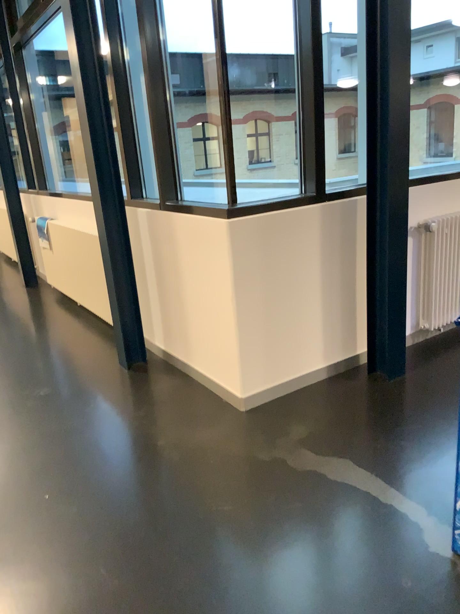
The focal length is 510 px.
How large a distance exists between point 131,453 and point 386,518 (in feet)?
4.02

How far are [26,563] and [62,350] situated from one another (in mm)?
2225

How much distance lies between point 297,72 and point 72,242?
237 centimetres

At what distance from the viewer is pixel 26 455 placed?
8.48 ft

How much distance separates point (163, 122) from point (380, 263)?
4.98 ft

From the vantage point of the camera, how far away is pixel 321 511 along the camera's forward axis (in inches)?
79.1

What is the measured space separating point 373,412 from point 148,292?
1.67 metres

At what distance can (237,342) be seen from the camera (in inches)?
106

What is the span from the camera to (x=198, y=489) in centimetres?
221

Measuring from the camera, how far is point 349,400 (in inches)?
112

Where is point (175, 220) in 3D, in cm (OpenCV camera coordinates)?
(-31, -46, 296)

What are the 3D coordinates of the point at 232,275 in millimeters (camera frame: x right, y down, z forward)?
(17, -124, 2590)

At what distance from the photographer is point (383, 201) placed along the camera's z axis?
277 cm

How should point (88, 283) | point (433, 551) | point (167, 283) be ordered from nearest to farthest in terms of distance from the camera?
point (433, 551) < point (167, 283) < point (88, 283)

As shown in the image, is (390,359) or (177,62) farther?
(177,62)

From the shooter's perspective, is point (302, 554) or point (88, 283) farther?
point (88, 283)

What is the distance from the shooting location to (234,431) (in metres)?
2.63

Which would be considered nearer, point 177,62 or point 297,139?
point 297,139

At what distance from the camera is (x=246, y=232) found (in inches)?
102

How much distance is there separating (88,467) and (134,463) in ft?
0.71

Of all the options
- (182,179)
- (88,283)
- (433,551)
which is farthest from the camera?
(88,283)

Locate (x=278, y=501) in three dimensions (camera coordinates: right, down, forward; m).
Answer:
(0.20, 0.82, 2.09)

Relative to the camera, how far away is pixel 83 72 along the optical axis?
2.99m
